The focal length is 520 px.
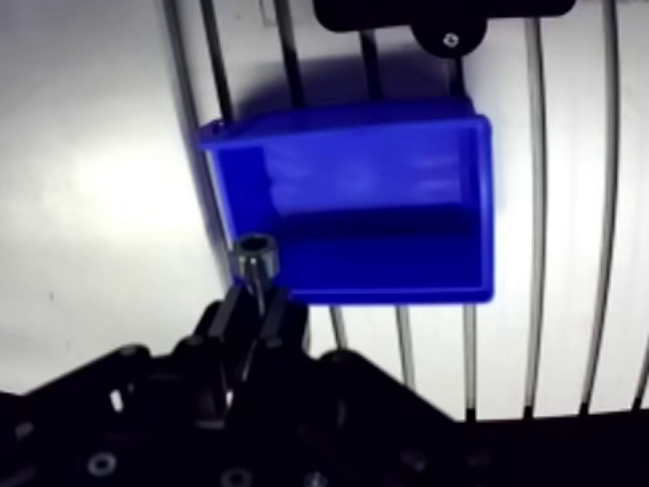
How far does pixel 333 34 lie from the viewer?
0.295 metres

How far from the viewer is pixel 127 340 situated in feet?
1.421

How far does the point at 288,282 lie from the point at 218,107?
0.421 ft

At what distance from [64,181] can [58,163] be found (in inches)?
0.60

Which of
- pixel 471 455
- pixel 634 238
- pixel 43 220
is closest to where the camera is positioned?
pixel 471 455

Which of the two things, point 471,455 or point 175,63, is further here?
point 175,63

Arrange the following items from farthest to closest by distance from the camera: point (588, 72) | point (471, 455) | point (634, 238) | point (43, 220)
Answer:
1. point (43, 220)
2. point (634, 238)
3. point (588, 72)
4. point (471, 455)

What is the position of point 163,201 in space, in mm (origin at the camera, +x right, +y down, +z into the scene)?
(-117, -31, 362)

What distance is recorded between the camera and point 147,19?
30.4 centimetres

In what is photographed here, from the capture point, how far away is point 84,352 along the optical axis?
0.458 meters

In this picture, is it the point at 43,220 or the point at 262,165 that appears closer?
the point at 262,165

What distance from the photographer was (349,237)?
0.345 meters

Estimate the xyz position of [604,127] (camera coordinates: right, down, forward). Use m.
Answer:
(0.173, -0.073, 0.280)

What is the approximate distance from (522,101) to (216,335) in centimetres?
23.8

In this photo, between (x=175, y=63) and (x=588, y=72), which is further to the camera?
(x=175, y=63)

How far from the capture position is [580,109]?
279 mm

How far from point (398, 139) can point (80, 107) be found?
0.232 meters

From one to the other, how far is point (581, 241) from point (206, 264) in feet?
0.883

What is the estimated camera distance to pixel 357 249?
33.1cm

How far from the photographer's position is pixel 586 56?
0.867 feet

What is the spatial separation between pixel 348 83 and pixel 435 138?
0.064 metres

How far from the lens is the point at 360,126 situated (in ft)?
0.799

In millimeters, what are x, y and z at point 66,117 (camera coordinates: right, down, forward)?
(-197, -97, 347)
